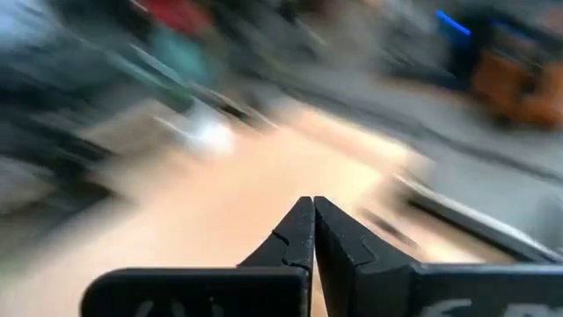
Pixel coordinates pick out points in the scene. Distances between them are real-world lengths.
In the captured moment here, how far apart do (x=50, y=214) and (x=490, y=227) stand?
681 mm

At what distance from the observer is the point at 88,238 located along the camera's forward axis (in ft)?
1.437

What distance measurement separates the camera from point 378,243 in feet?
0.225

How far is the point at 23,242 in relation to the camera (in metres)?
0.450

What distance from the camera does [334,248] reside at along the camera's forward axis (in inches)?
2.95

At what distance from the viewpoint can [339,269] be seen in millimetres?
71

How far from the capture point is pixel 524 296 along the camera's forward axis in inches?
1.41

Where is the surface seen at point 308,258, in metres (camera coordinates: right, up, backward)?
(0.005, -0.021, -0.062)

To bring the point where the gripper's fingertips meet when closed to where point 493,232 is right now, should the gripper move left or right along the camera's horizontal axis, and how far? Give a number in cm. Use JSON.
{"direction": "right", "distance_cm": 25.3}

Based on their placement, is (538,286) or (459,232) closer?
(538,286)

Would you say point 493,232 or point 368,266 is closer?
point 368,266

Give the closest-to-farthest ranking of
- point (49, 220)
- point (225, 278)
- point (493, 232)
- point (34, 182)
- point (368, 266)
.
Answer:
point (225, 278)
point (368, 266)
point (493, 232)
point (49, 220)
point (34, 182)

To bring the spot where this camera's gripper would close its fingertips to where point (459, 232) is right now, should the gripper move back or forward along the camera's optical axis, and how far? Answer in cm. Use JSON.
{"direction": "forward", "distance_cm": 26.6}

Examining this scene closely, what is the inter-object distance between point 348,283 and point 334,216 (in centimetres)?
2.4

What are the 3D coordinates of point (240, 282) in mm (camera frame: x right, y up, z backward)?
(-6, -15, -35)

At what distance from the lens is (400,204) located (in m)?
0.420

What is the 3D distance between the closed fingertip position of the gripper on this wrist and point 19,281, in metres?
0.506

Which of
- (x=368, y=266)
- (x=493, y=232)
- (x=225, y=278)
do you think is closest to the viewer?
(x=225, y=278)

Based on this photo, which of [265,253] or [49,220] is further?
[49,220]

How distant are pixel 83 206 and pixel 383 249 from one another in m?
0.570

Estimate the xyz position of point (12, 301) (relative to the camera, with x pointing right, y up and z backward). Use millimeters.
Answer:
(-365, -190, -379)

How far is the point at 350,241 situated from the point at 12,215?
663 millimetres

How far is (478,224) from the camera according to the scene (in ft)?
1.219

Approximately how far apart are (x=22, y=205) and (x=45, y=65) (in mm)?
536

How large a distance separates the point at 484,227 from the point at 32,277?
0.622 m

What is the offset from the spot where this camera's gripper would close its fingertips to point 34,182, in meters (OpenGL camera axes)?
(-0.510, -0.029, -0.452)

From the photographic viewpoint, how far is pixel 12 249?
44.2 centimetres
